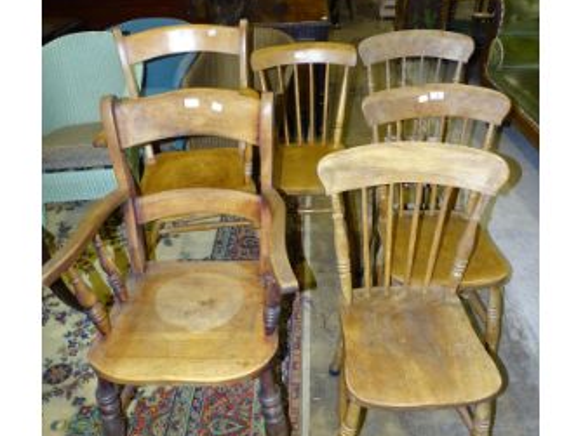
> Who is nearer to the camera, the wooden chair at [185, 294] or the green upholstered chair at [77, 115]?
The nearer one is the wooden chair.
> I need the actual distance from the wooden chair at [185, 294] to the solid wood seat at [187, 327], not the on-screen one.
Somewhere around 0.11m.
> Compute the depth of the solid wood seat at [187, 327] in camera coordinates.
Looks like 1.26m.
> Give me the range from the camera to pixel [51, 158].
Somewhere near 1.98m.
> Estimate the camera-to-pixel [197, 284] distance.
Depth: 1.38m.
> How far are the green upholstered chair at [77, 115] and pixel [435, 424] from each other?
Roughly 1.76m.
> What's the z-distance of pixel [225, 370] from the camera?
It's about 1.16m away.
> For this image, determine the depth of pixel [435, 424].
I'd estimate 1.53m.
